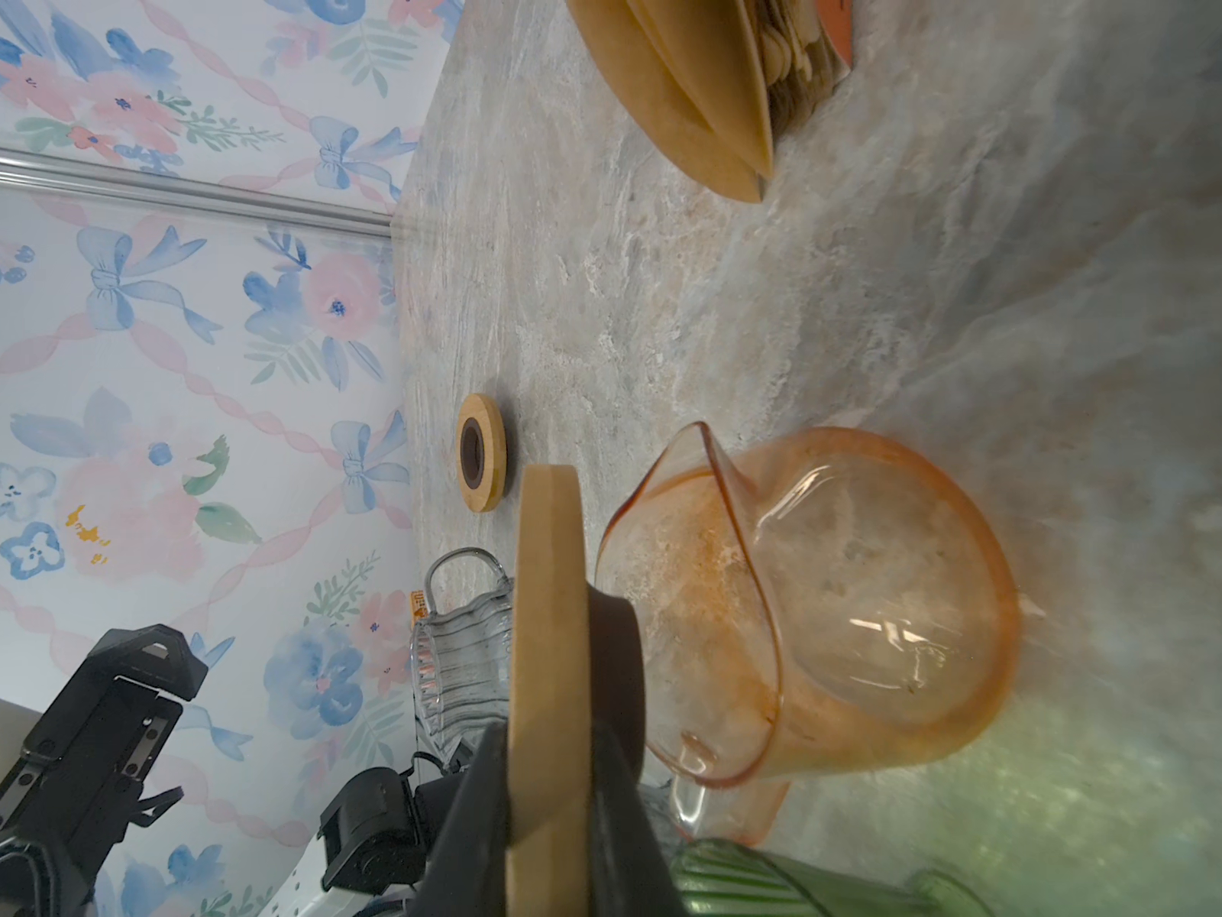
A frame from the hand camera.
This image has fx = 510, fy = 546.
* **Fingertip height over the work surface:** 5.6 inches
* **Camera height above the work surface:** 7.2 inches
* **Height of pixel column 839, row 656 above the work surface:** 0.0 inches
